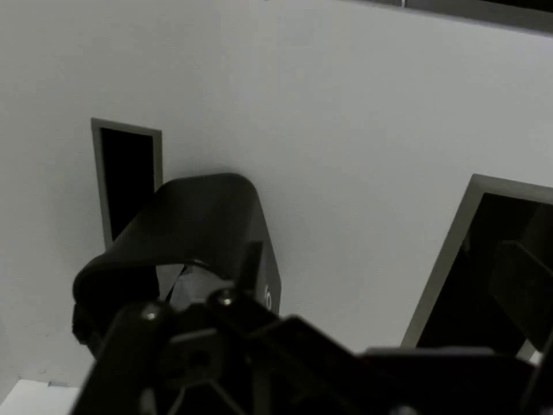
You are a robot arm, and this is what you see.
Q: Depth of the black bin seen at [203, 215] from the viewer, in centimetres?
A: Its depth is about 34.8 centimetres.
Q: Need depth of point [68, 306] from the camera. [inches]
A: Approximately 23.0 inches.
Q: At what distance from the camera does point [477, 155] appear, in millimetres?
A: Its depth is about 395 millimetres.
